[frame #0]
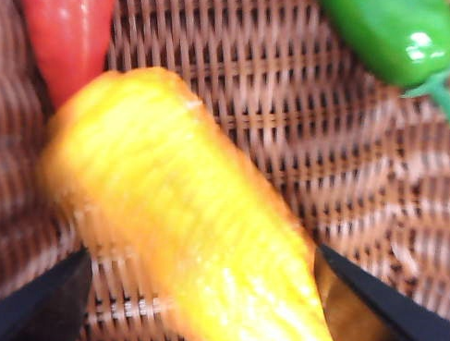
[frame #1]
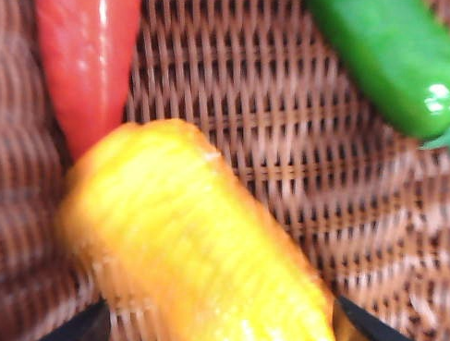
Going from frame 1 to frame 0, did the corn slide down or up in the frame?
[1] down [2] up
[2] up
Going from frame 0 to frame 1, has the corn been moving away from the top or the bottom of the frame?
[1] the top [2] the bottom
[1] the top
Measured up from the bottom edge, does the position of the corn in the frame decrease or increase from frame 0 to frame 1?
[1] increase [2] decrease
[2] decrease
